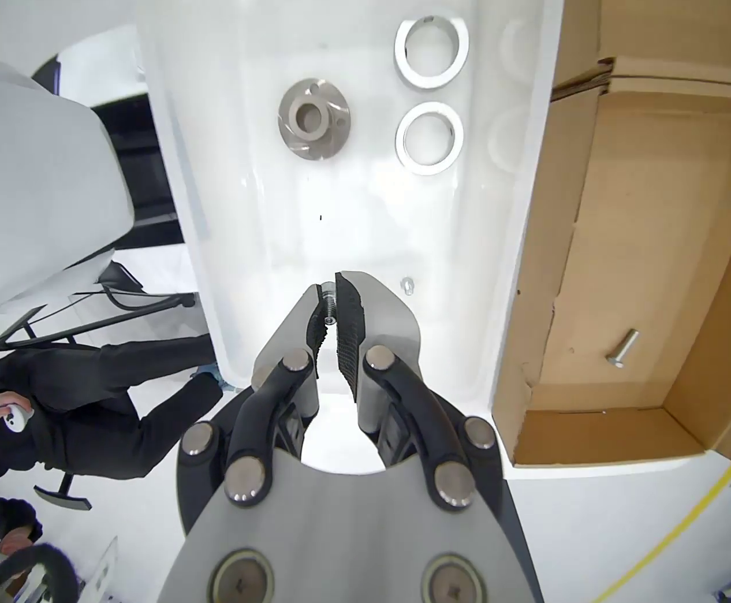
camera depth of the small threaded bolt at (329, 301) ... 12.4 centimetres
the grey flange at (313, 118) depth (from camera) ... 19.2 centimetres
direct distance the spot at pixel (390, 90)–the small threaded bolt at (329, 301) ... 17.4 centimetres
range delta the spot at pixel (539, 410) minus the spot at pixel (413, 156) ... 11.1 centimetres
